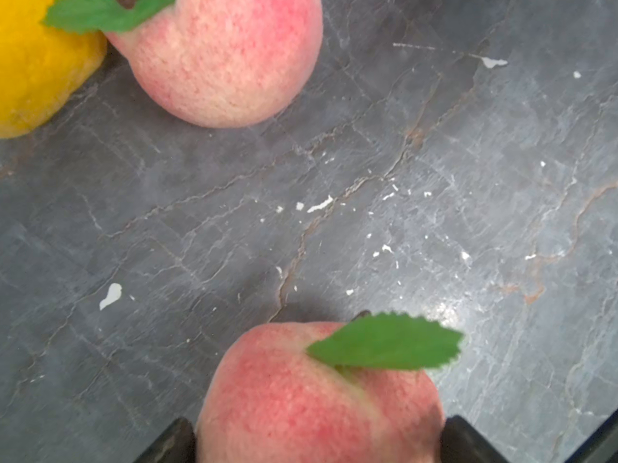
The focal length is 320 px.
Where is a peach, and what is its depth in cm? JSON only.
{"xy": [317, 440], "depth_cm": 7.7}
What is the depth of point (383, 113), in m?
0.166
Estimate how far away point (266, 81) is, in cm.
10.4
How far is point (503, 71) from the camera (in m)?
0.181
